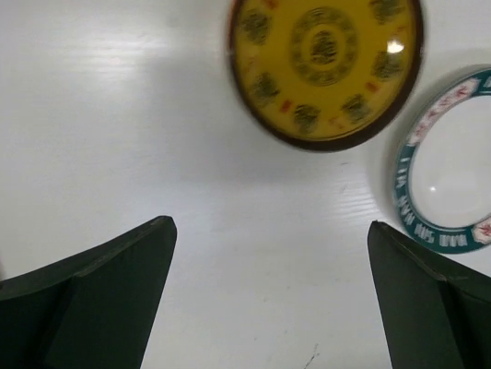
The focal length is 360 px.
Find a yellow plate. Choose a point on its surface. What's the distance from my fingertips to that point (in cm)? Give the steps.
Where the fingertips would meet: at (269, 226), depth ~ 14.9 cm
Yellow plate: at (325, 35), depth ~ 26.7 cm
Ahead = object depth - fingertip depth = 26.7 - 14.9 = 11.8 cm
Right of the fingertips ~ 3.7 cm
Down from the fingertips ~ -12.8 cm
Total distance = sqrt(ahead**2 + right**2 + down**2) = sqrt(11.8**2 + 3.7**2 + (-12.8)**2) = 17.8 cm
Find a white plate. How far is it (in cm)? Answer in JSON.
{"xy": [477, 163], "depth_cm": 34.6}
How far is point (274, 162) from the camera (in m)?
0.309
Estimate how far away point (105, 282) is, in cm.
9.4
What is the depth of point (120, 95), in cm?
26.4
